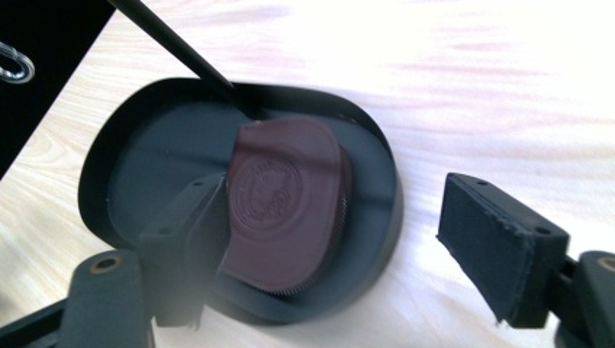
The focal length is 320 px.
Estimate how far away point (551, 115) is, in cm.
17.7
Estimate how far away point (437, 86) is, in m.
0.213
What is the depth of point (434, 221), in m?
0.181
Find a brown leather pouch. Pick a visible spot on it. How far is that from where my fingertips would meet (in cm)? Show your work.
Where the fingertips would meet: pixel (331, 192), depth ≈ 11.2 cm
Brown leather pouch: pixel (289, 170), depth ≈ 19.3 cm
Ahead = object depth - fingertip depth = 19.3 - 11.2 = 8.1 cm
Right of the fingertips ≈ -2.0 cm
Down from the fingertips ≈ -0.8 cm
Distance = √(ahead² + right² + down²) = √(8.1² + (-2.0)² + (-0.8)²) = 8.4 cm
